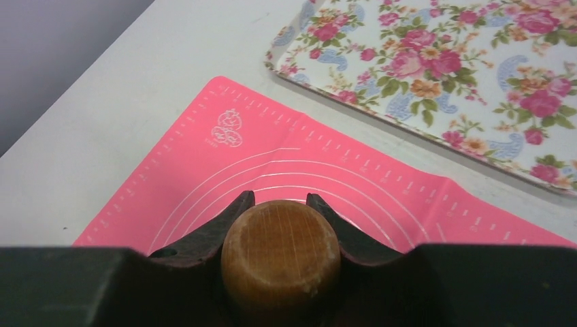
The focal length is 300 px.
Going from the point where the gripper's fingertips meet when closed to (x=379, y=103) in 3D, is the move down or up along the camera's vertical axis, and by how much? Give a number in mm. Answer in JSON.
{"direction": "up", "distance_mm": 72}

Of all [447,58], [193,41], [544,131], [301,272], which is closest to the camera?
[301,272]

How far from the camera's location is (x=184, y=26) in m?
0.393

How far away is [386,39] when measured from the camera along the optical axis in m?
0.294

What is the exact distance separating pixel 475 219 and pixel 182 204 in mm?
245

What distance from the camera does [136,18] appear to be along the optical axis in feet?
1.523

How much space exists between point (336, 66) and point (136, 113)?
0.776ft

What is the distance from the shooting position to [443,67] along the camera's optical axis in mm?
265

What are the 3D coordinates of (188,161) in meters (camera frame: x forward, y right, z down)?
(0.299, -0.099, -0.001)

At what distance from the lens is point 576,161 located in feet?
0.685

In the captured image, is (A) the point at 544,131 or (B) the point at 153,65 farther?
(B) the point at 153,65

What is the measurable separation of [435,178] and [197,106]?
246 millimetres

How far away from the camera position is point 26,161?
0.364 meters

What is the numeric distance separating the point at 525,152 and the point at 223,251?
24.4 cm

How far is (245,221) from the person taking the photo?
0.226ft

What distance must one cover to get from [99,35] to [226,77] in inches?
10.13

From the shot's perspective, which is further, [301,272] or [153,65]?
[153,65]

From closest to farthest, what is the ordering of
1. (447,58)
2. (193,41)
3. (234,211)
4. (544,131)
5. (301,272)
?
(301,272) → (234,211) → (544,131) → (447,58) → (193,41)

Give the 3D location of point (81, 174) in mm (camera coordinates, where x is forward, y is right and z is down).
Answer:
(331, -232, 12)

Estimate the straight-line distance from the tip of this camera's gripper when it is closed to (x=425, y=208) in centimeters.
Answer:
12.9

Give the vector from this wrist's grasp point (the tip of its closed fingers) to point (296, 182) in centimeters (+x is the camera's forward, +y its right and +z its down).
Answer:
(11.0, 1.2, -0.1)

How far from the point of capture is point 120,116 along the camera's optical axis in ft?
1.157

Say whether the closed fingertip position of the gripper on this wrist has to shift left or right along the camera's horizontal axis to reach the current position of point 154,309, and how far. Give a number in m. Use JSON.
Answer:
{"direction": "left", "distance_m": 0.018}

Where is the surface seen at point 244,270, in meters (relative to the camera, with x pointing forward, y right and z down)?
(0.061, -0.009, 0.022)

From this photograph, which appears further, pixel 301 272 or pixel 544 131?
pixel 544 131

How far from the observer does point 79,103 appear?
15.06 inches

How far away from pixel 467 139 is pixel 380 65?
0.341 feet
